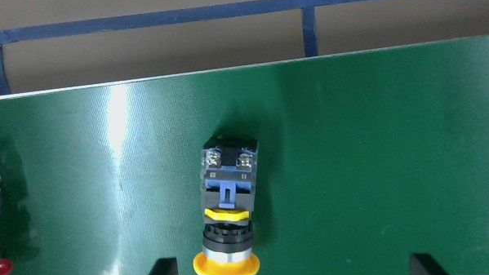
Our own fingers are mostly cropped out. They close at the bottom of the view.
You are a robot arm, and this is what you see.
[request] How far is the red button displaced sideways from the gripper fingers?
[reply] 17.4 cm left.
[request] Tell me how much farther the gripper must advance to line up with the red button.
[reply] 7.3 cm.
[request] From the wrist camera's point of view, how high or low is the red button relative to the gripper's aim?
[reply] 3.9 cm down.
